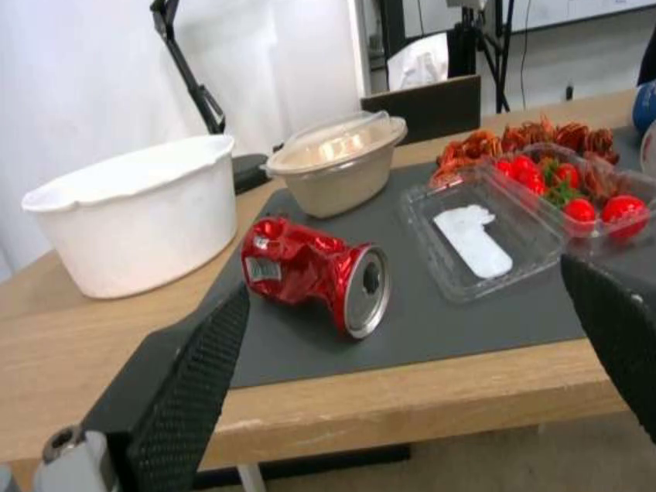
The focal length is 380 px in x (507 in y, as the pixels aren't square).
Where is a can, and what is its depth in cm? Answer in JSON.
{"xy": [316, 271], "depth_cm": 27.8}
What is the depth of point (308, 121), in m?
0.780
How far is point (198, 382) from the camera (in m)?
0.087
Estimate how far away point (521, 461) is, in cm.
106.2
